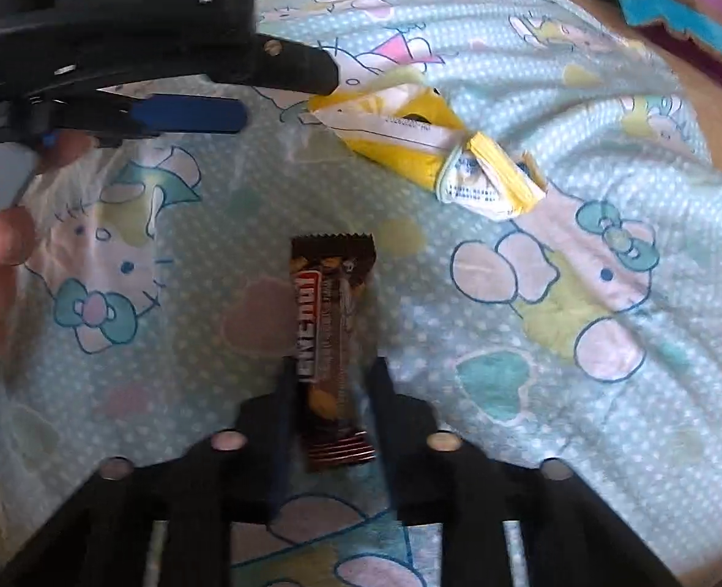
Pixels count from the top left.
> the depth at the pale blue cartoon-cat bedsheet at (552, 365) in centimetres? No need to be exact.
Roughly 12 cm
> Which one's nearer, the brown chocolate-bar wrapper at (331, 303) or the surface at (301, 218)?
The brown chocolate-bar wrapper at (331, 303)
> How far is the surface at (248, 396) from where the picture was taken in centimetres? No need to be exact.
Roughly 12 cm
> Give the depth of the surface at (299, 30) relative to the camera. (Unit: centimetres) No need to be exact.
Roughly 22 cm
